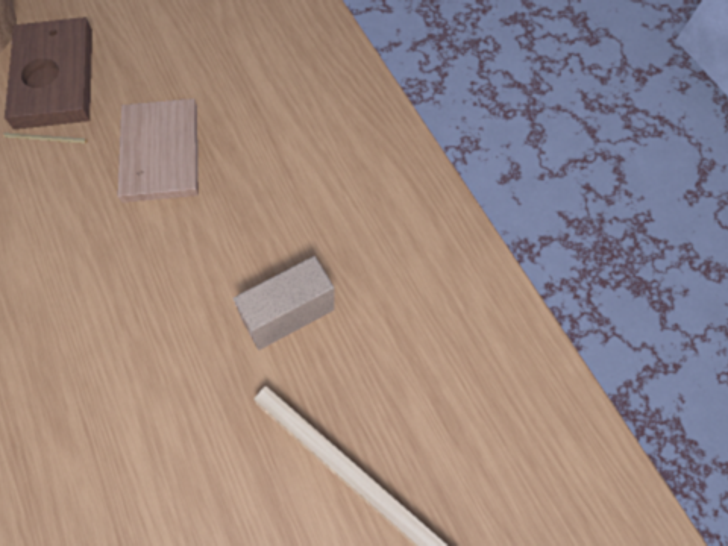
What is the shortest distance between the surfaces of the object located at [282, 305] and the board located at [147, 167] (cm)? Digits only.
10.3
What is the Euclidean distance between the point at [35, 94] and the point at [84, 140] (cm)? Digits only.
5.3
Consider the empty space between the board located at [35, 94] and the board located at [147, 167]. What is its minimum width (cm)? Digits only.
2.7
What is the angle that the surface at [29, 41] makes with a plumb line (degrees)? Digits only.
90
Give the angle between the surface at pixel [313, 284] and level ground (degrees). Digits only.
0
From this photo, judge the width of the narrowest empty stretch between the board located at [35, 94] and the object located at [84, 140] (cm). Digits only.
0.4
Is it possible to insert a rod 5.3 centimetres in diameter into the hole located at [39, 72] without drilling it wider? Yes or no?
no
